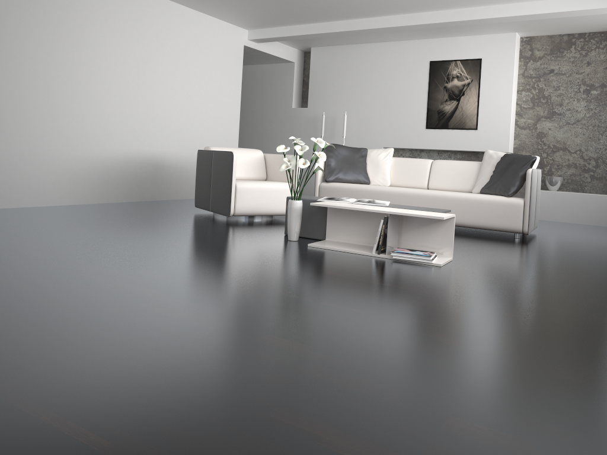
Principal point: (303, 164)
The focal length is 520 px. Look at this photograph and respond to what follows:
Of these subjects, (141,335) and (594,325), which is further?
(594,325)

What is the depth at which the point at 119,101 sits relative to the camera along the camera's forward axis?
5947 millimetres

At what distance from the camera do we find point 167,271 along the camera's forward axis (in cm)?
276

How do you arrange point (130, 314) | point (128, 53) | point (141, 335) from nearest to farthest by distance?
point (141, 335) → point (130, 314) → point (128, 53)

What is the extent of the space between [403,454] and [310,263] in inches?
80.1

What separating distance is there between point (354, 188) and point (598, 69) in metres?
3.81

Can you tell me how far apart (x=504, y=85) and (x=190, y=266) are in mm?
5674

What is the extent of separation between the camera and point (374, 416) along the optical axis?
4.31 feet

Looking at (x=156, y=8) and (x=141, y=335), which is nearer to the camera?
(x=141, y=335)

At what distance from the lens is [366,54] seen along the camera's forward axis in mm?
8258

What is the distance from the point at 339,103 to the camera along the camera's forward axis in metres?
8.49

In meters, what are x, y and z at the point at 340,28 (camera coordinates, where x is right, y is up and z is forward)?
(0.50, 1.83, 7.00)

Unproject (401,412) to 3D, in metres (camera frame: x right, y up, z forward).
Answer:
(0.25, -0.64, 1.34)

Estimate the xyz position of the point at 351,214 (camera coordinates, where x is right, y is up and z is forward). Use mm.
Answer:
(363, -370, 3917)

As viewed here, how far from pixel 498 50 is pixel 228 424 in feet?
22.8

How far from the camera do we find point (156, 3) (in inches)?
249

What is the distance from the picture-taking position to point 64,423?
1.19 meters

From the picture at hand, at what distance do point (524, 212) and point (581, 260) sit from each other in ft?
3.22

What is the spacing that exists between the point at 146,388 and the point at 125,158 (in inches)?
197

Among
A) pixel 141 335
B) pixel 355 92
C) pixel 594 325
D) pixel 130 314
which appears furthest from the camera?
pixel 355 92

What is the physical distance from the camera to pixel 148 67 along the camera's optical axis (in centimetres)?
627

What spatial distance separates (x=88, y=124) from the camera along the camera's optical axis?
18.4 ft

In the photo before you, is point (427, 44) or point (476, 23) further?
point (427, 44)
